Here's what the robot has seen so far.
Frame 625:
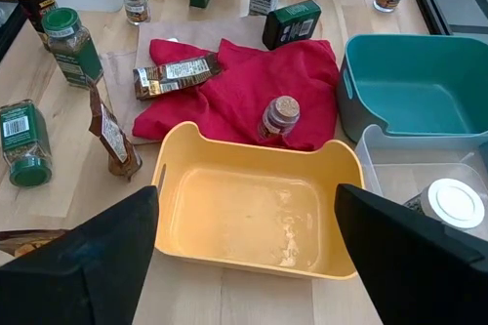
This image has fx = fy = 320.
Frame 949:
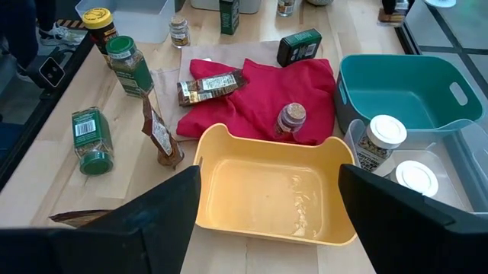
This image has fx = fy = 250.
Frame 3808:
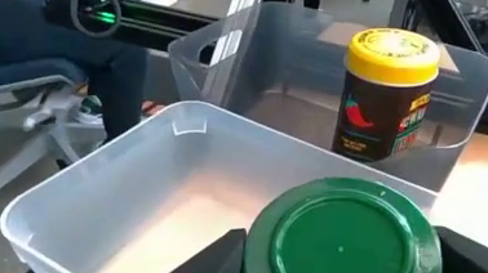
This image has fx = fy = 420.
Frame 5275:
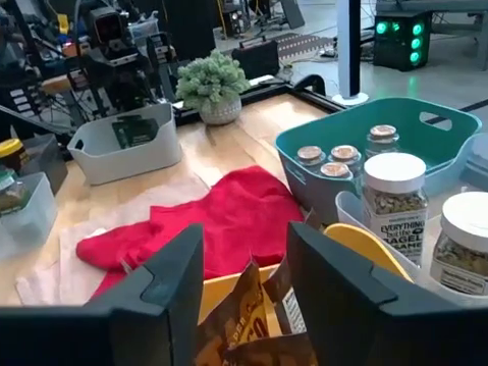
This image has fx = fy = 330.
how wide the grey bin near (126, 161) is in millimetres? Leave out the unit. 188
